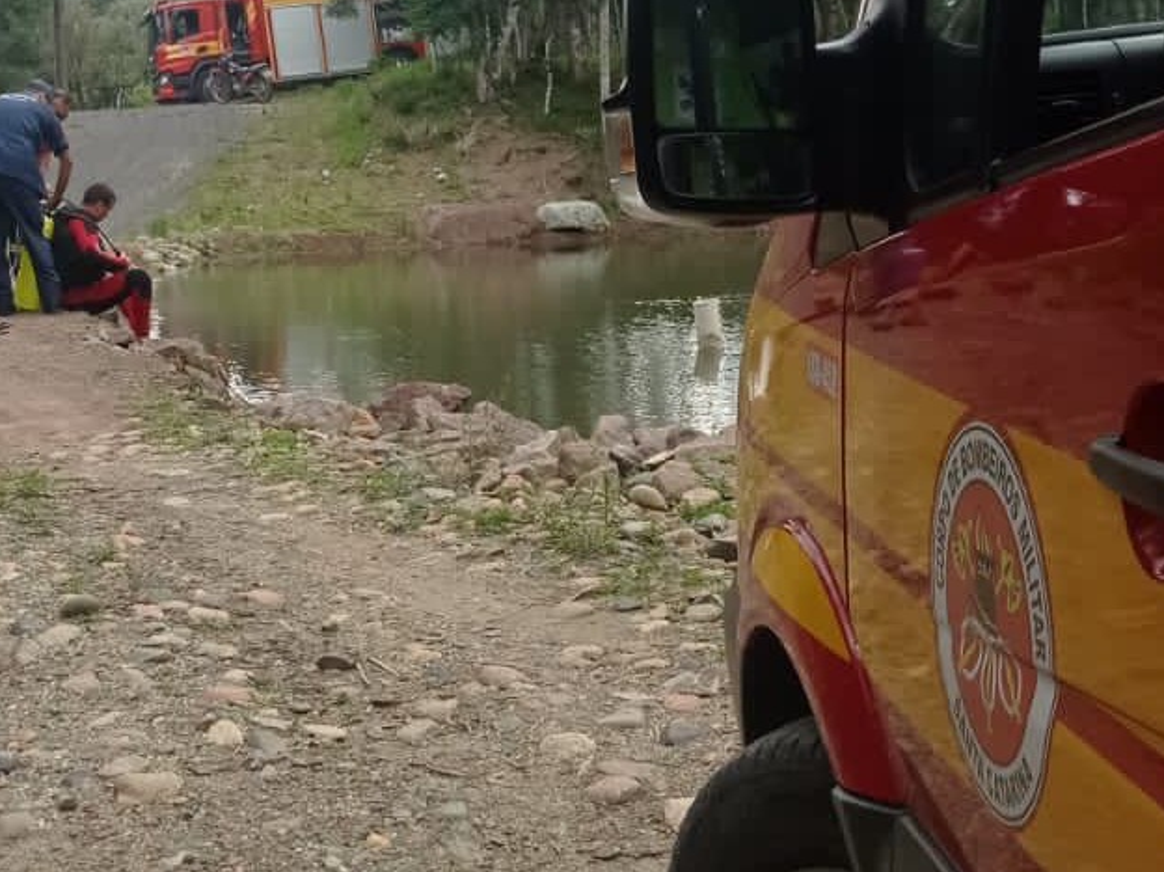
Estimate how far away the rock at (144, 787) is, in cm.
377.3
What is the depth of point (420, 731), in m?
4.145
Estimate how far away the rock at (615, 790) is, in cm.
372.9
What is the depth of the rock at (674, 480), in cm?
696.9
